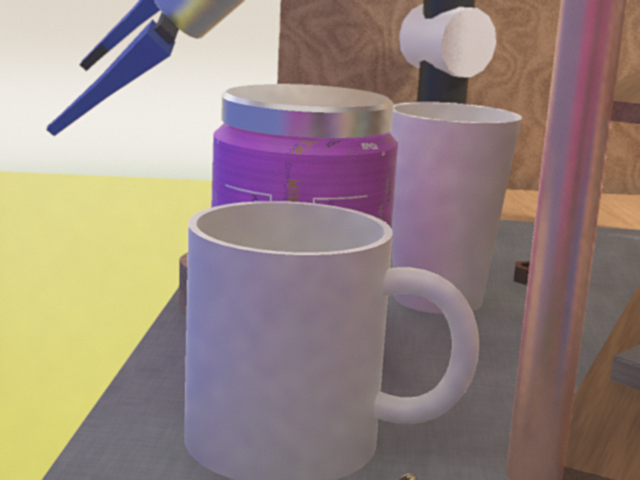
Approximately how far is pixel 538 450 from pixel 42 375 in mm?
2375

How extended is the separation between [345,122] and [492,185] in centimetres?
13.9

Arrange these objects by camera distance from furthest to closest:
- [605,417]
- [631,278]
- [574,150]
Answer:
[631,278]
[605,417]
[574,150]

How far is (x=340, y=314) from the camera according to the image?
0.352m

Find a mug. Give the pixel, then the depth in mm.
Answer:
(301, 340), 350 mm

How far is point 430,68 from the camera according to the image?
0.805 m

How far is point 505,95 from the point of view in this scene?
88.2 cm

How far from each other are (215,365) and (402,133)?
0.219 m

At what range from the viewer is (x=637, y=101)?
341 millimetres

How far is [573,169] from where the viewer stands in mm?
340

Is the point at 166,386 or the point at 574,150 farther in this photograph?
the point at 166,386

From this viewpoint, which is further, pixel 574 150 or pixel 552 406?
pixel 552 406

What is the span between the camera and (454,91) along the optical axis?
80.6 cm

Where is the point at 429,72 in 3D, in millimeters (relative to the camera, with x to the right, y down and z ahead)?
(89, -136, 806)

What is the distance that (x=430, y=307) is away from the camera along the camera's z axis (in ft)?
1.827

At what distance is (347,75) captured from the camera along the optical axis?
870mm

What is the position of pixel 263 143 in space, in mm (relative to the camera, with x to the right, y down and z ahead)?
(-24, -42, 428)

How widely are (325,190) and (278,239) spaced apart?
0.102 ft
